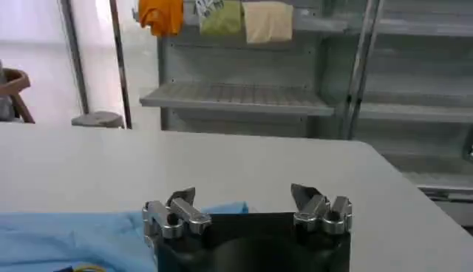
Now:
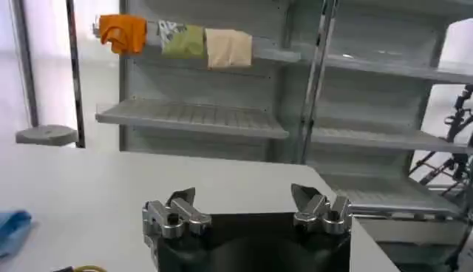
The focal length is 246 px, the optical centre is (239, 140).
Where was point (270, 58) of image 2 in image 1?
[312, 29]
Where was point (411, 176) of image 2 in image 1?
[472, 154]
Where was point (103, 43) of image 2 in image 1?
[142, 26]
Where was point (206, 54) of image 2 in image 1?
[244, 29]
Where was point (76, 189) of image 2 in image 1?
[133, 168]
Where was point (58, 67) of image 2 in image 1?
[102, 56]
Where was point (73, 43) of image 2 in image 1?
[116, 28]
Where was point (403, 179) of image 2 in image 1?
[463, 157]
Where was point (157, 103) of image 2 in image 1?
[196, 85]
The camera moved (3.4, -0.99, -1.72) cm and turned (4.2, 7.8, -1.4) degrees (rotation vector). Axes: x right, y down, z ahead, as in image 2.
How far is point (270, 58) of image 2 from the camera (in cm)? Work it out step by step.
Same point in image 1: (312, 29)
Lens distortion: small
With the camera's turn undone = (312, 29) rotated by (-4.2, -7.8, 1.4) degrees = (278, 54)
Shift in x = 278 - 270 = 8 px, too small to triangulate
Depth by eye ≈ 108.5 cm
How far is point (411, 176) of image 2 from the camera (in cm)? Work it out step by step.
Same point in image 1: (472, 154)
Lens distortion: small
With the camera's turn undone = (472, 154) rotated by (-4.2, -7.8, 1.4) degrees = (416, 174)
Shift in x = 416 - 411 = 5 px, too small to triangulate
Depth by eye ≈ 169.0 cm
